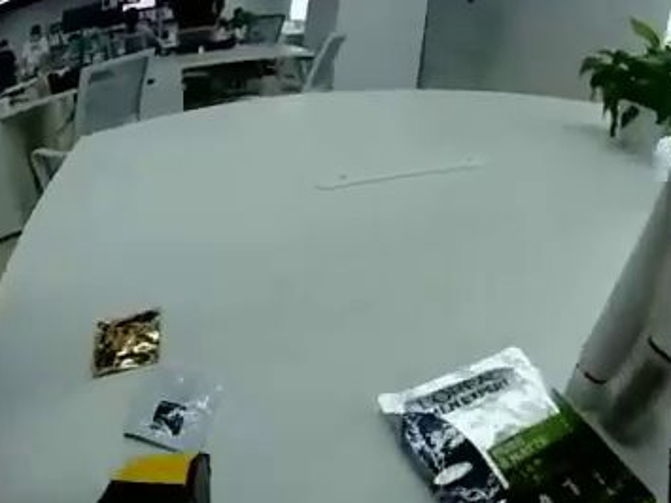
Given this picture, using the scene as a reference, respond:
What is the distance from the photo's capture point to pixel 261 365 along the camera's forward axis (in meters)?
0.278

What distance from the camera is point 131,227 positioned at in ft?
1.486

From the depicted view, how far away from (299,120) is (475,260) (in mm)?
569

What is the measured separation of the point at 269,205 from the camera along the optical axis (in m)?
0.485

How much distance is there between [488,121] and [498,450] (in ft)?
2.734

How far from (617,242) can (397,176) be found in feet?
1.031

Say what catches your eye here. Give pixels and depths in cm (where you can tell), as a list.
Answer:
- small clear packet [171,416]
- gold packet [127,343]: 29.5 cm
- flat green-and-black sachet [516,452]: 20.1 cm
- white counter [293,254]: 39.5 cm

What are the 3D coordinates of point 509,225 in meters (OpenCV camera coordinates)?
(0.205, -0.032, 0.442)

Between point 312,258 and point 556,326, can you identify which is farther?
point 312,258

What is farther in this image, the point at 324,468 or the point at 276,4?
the point at 276,4

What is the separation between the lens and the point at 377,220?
17.73 inches

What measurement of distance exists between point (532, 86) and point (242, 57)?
2102mm

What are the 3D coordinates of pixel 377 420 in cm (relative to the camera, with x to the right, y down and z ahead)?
(2.3, 10.7, 23.7)

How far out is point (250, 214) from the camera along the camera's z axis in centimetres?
46.7

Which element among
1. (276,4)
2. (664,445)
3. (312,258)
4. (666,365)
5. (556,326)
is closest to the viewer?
(666,365)

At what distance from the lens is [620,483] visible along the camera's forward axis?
6.61 inches

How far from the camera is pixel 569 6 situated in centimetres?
210.4

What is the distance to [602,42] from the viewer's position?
197.8 cm
